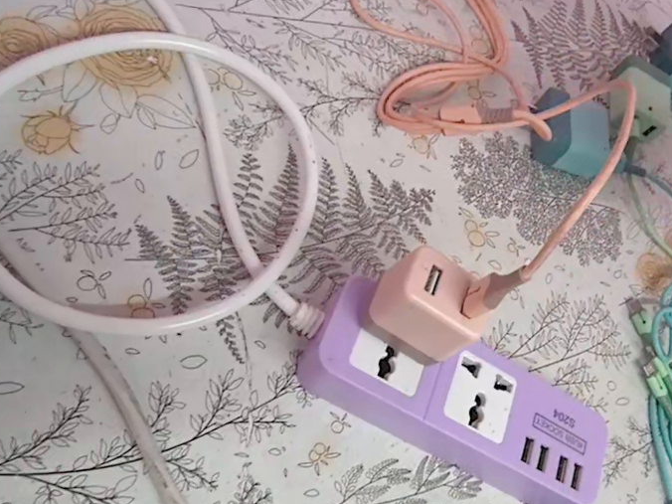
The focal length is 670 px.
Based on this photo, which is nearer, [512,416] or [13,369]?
[13,369]

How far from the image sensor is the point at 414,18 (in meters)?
0.431

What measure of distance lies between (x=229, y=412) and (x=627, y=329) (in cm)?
25.2

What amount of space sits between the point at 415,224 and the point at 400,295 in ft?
0.367

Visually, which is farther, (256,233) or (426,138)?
(426,138)

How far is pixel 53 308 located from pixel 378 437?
0.475ft

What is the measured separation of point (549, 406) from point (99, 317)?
0.206m

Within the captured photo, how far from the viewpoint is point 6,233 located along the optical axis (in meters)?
0.296

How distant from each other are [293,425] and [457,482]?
8.7 cm

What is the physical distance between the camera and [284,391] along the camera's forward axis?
0.315 meters

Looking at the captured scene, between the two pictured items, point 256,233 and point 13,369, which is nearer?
point 13,369

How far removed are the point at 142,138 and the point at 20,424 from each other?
12.9 cm

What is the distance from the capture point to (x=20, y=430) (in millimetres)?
278

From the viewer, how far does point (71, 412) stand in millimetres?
285

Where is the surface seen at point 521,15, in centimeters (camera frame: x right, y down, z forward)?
(13.3, -15.4, 47.0)

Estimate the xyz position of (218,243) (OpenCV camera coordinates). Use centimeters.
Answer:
(-5.1, -0.2, 33.2)

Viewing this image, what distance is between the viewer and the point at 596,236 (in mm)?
420

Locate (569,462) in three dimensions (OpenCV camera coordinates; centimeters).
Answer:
(11.8, 10.1, 31.4)

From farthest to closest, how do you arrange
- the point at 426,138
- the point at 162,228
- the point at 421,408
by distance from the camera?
the point at 426,138, the point at 162,228, the point at 421,408

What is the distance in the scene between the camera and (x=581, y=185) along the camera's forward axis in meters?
0.431

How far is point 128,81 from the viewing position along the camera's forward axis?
0.349 meters

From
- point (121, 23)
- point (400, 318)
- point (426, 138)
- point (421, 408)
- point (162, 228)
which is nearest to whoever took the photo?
point (400, 318)

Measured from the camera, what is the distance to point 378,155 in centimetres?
38.3
